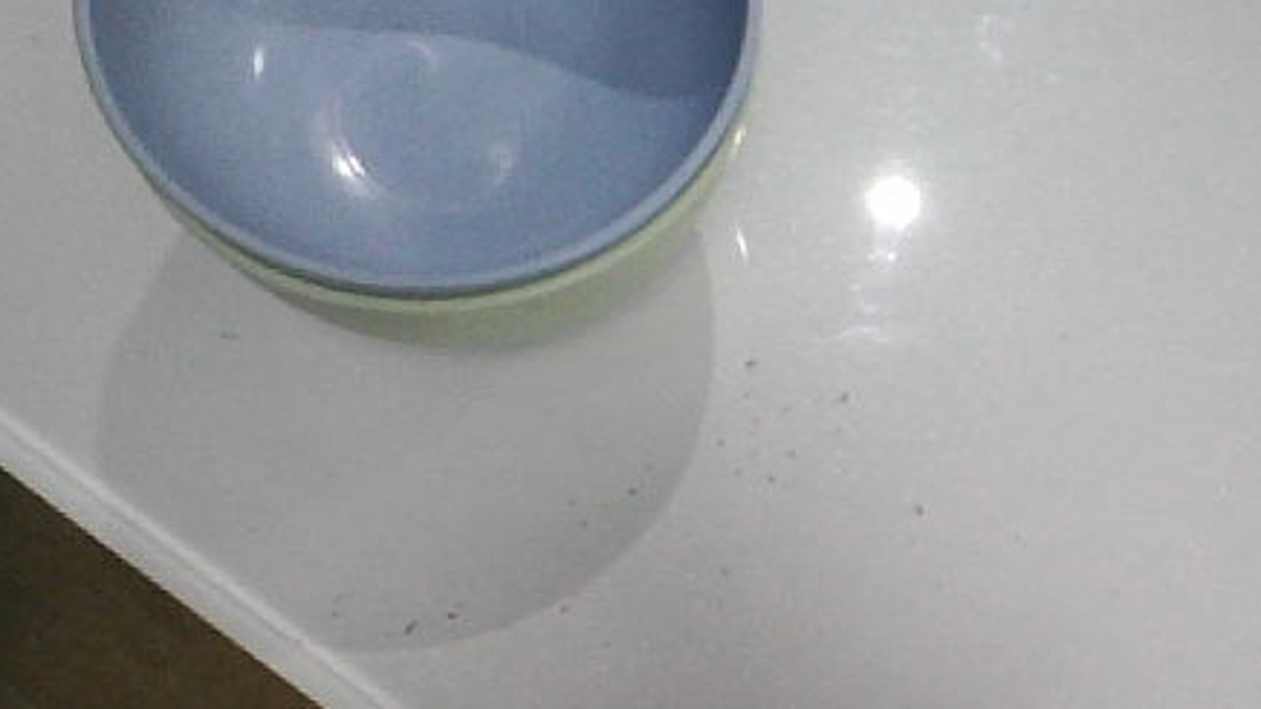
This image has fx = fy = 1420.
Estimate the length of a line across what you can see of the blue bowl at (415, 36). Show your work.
Physical size ≈ 13.1 cm
Edges: (79, 43), (750, 43)
Size in the image = 750 − 79 = 671 px
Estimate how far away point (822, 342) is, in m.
0.343
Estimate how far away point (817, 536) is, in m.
0.324
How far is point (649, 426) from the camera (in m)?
0.333
